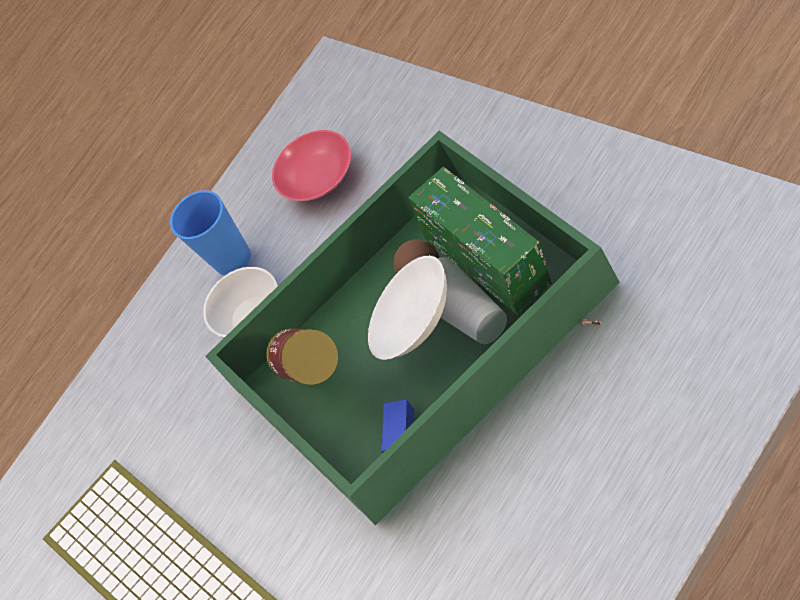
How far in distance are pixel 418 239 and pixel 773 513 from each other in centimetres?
77.0

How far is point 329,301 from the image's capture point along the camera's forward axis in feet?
7.690

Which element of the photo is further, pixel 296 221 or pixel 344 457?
pixel 296 221

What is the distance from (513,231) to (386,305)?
0.195 meters

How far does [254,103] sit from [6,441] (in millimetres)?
783

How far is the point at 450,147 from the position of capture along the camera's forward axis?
230.6cm

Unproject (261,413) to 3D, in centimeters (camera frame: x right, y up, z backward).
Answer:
(-16.6, -13.6, -225.9)

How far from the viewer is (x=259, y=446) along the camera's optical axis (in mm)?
2269

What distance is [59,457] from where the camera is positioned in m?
2.380

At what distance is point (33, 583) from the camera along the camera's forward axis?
7.509 ft

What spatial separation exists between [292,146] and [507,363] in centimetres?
50.9

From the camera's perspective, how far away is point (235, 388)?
2.300 metres

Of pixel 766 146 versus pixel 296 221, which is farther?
pixel 766 146

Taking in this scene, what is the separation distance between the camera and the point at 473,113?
7.951 ft

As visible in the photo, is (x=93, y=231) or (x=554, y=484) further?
(x=93, y=231)

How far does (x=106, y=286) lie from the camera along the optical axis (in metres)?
3.457

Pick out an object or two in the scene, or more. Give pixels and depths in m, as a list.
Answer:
- cup [470, 306]: 2.184 m
- box [481, 240]: 2.147 m

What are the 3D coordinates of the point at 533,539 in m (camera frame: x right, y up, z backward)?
(0.146, -0.261, -2.060)
